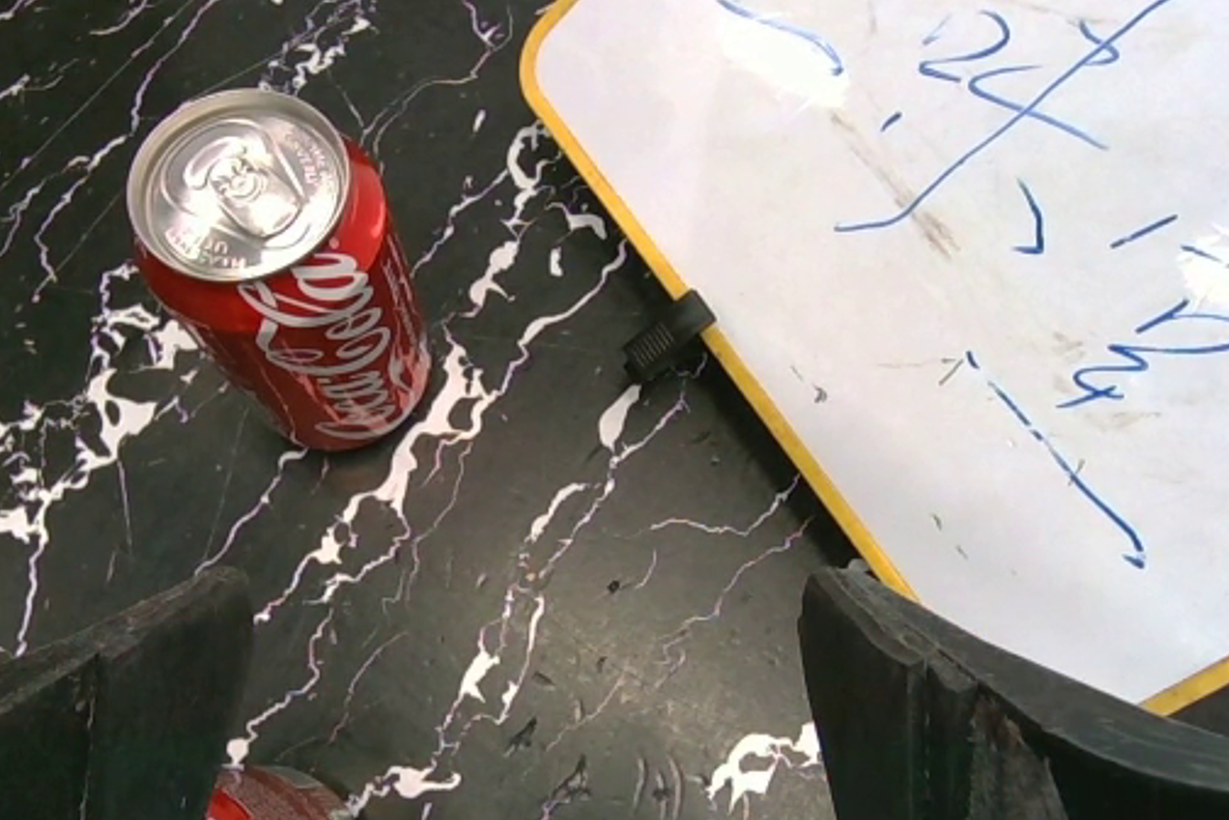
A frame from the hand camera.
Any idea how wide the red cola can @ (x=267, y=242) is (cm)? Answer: 6.2 cm.
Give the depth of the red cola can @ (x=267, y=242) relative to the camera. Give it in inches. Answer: 9.0 in.
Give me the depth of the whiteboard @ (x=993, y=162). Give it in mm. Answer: 276 mm.
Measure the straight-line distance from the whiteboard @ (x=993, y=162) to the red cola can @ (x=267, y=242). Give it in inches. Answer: 8.0 in.
